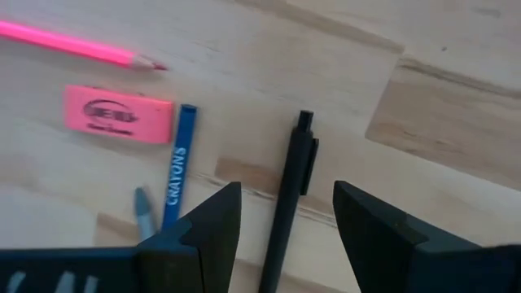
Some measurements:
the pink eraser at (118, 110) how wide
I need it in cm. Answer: approx. 2.2 cm
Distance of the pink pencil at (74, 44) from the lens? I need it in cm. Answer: approx. 12.1 cm
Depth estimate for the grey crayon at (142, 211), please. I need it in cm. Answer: approx. 14.0 cm
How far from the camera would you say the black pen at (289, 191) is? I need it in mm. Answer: approx. 129 mm
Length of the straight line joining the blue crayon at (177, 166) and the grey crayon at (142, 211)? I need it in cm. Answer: approx. 3.5 cm
